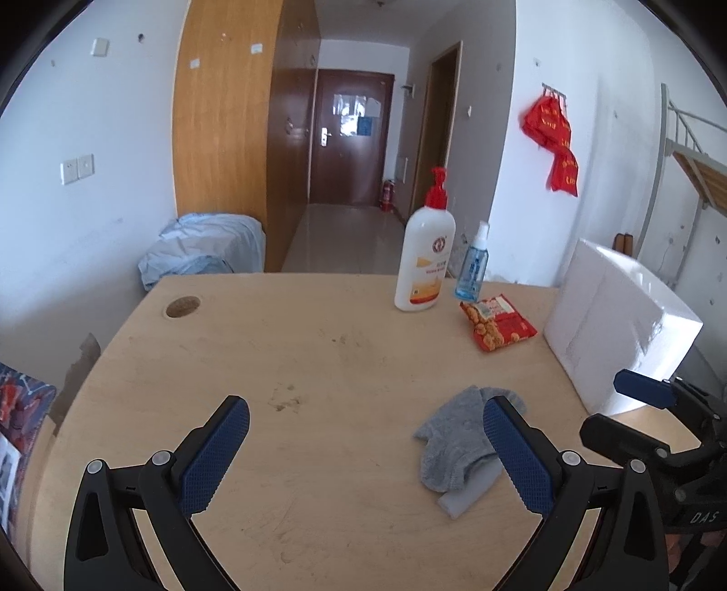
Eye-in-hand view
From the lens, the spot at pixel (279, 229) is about 1.82 meters away.
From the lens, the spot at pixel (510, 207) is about 1.40 meters away.
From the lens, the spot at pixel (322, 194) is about 3.66 meters away.
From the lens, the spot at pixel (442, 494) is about 0.19 meters away.
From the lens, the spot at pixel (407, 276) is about 0.35 meters away.
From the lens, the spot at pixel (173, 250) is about 1.05 meters away.
